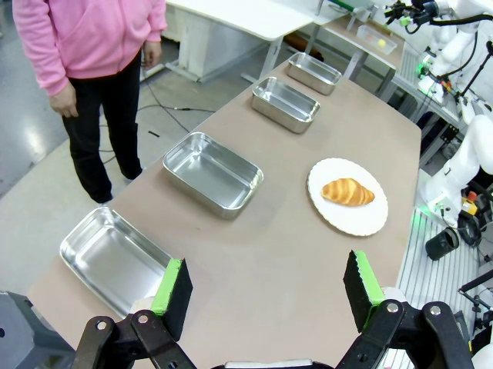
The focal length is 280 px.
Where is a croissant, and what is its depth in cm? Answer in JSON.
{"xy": [347, 191], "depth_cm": 61.1}
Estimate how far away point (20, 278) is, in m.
1.063
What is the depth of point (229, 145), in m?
0.665
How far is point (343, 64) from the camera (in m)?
3.034
